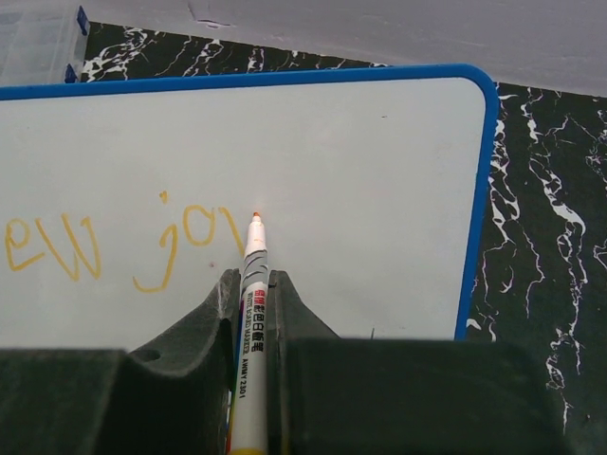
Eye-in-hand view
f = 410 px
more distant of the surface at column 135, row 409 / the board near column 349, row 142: the board near column 349, row 142
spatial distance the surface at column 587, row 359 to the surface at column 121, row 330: 0.324 m
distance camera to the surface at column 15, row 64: 0.431 m
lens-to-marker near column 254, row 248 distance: 0.171 m
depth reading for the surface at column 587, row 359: 0.310 m
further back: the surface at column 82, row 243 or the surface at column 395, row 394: the surface at column 82, row 243
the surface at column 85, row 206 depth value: 0.196 m
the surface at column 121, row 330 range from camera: 0.223 m
